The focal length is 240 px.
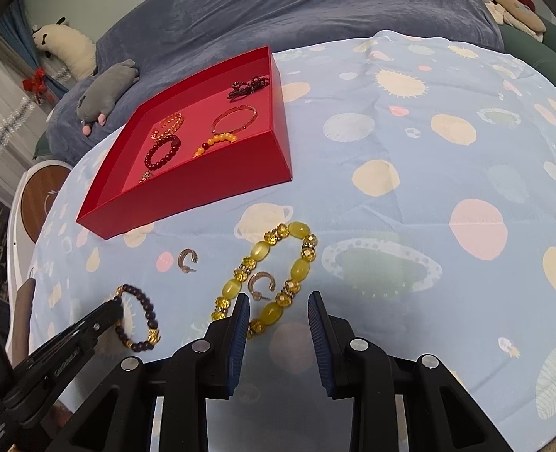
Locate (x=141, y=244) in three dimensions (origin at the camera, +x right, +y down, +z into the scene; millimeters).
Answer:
(-134, 17, 208)

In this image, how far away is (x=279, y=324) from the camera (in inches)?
5.16

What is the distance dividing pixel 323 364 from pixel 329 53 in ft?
1.357

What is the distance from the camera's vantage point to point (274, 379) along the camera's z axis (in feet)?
0.377

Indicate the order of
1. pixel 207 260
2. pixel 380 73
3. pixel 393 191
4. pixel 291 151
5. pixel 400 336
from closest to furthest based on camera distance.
pixel 400 336 < pixel 393 191 < pixel 207 260 < pixel 291 151 < pixel 380 73

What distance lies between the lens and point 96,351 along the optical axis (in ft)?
0.532

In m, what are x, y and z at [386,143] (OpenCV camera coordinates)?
(0.088, -0.068, 0.173)

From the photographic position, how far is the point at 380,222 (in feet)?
0.468

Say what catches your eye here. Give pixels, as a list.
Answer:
- yellow bead bracelet (299, 267)
- hoop earring (261, 285)

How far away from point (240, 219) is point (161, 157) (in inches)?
7.22

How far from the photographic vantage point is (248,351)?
128mm

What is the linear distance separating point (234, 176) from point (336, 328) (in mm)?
129

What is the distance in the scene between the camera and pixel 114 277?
0.201 metres

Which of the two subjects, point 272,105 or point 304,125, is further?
point 304,125

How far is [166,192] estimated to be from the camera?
0.182m

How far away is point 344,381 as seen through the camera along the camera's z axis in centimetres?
6.2

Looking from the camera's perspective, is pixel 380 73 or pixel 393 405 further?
pixel 380 73
